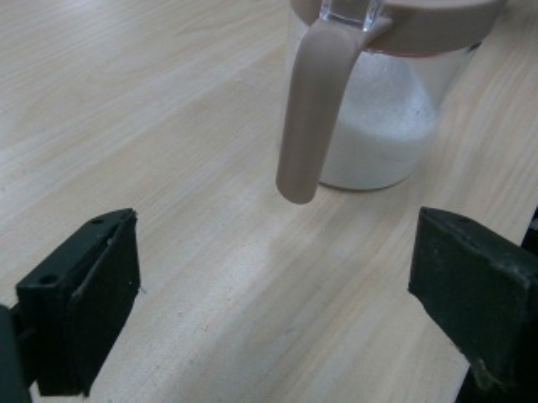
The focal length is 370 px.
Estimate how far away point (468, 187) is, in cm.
19.2
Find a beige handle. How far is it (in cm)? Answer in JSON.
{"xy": [332, 44], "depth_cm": 10.8}
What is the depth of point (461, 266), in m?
0.08
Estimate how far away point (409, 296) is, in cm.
15.3
